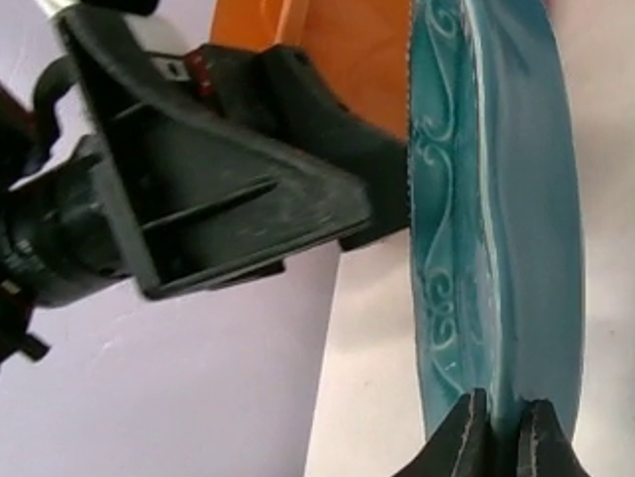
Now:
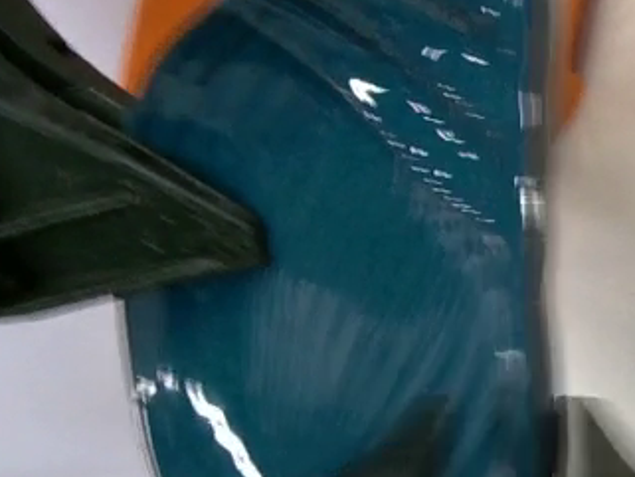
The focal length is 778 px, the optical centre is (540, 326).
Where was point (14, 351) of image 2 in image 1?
[114, 448]
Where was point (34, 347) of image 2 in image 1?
[130, 444]
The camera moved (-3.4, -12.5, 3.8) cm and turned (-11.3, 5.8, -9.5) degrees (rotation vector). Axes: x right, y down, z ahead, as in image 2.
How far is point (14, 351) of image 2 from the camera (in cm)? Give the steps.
Match in image 1: (114, 448)
Lens distortion: too large to triangulate
Depth ≈ 68.4 cm
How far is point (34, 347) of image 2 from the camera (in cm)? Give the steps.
Match in image 1: (130, 444)
Lens distortion: too large to triangulate
Depth ≈ 69.3 cm
